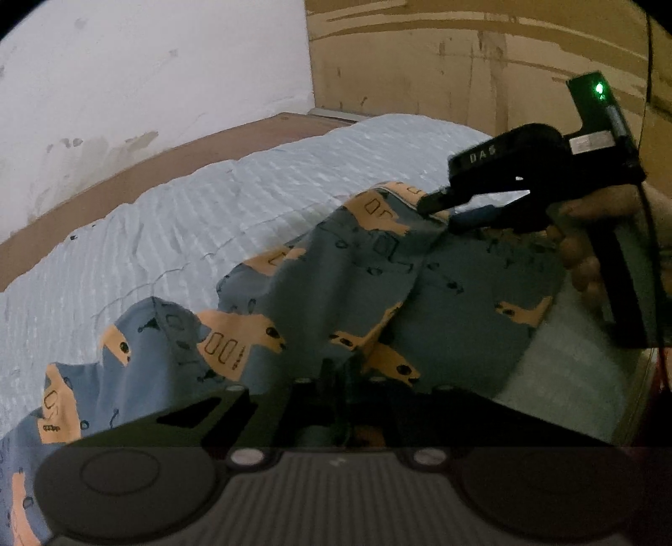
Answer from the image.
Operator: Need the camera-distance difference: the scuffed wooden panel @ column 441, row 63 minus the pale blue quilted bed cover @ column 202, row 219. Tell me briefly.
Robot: 13.6 in farther.
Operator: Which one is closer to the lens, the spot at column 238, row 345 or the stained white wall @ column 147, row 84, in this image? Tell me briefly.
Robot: That's the spot at column 238, row 345.
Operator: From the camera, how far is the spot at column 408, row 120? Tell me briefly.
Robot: The camera is 24.4 in from the spot at column 408, row 120.
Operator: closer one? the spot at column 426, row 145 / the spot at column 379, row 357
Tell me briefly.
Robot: Going with the spot at column 379, row 357.
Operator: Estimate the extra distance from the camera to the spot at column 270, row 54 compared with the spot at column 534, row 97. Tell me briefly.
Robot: 20.7 in.
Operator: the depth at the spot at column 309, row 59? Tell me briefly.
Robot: It's 46.2 in away.
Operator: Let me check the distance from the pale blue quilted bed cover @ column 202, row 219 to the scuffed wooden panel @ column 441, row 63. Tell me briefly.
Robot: ~32.4 in
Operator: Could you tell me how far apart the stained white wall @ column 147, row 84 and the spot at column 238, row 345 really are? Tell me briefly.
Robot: That's roughly 51.2 in.
